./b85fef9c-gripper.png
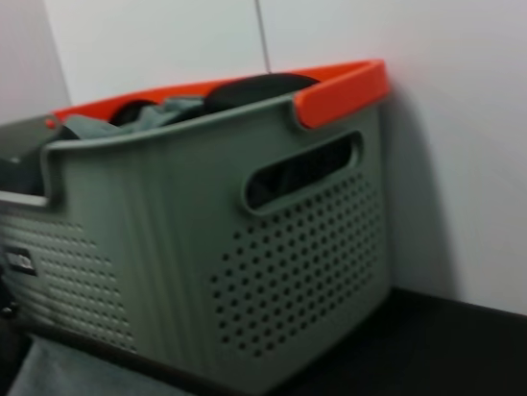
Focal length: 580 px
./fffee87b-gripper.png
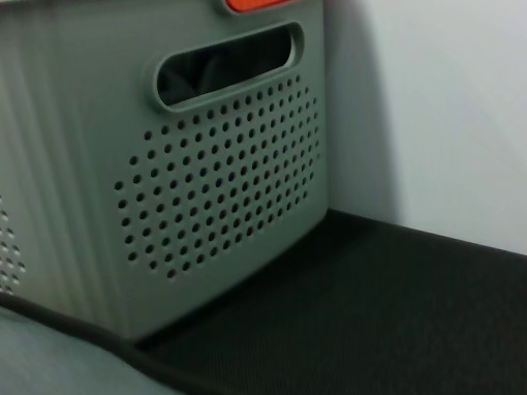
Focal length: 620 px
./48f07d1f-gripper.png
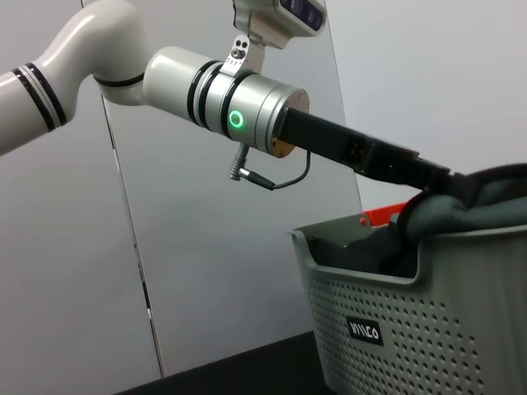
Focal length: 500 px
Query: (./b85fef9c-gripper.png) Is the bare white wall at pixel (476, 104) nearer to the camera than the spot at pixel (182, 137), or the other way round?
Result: I'd say the spot at pixel (182, 137).
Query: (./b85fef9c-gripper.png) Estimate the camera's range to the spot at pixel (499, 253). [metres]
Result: Looks like 0.41 m.
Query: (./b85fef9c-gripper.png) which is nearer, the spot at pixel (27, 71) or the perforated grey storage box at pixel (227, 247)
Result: Looks like the perforated grey storage box at pixel (227, 247).
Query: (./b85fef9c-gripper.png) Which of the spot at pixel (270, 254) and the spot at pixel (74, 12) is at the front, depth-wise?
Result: the spot at pixel (270, 254)
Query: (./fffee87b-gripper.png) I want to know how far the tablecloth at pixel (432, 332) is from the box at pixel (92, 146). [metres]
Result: roughly 0.20 m
